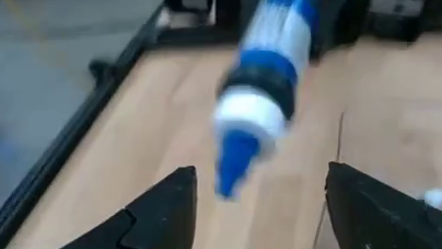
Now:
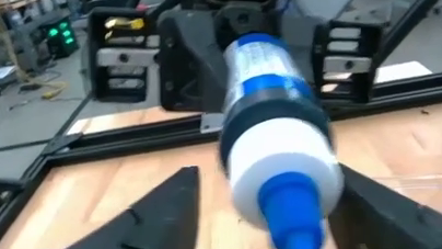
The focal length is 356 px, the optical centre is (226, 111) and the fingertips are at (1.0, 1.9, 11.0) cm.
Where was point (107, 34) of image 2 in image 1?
out of view
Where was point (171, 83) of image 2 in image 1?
[225, 11]
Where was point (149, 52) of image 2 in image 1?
out of view
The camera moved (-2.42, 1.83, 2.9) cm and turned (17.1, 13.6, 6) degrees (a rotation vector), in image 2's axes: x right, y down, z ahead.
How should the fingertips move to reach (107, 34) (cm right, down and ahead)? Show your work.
In image 1: out of view, so can't triangulate
Depth ≈ 20.6 cm
Right of the camera = (x − centre x) × depth / focal length = (107 − 226) × 20.6 / 356 = -6.9 cm
Down from the camera = (y − centre y) × depth / focal length = (34 − 111) × 20.6 / 356 = -4.5 cm
From the fingertips = (right, down, depth) − fingertips = (-6.9, -4.5, 20.6) − (1.0, 1.9, 11.0) = (-7.9, -6.4, 9.6) cm
Between the fingers? no
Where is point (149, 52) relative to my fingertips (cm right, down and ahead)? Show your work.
In image 1: out of view, so can't triangulate
Depth ≈ 21.4 cm
Right of the camera = (x − centre x) × depth / focal length = (149 − 226) × 21.4 / 356 = -4.6 cm
Down from the camera = (y − centre y) × depth / focal length = (52 − 111) × 21.4 / 356 = -3.5 cm
From the fingertips = (right, down, depth) − fingertips = (-4.6, -3.5, 21.4) − (1.0, 1.9, 11.0) = (-5.6, -5.4, 10.4) cm
Between the fingers? no
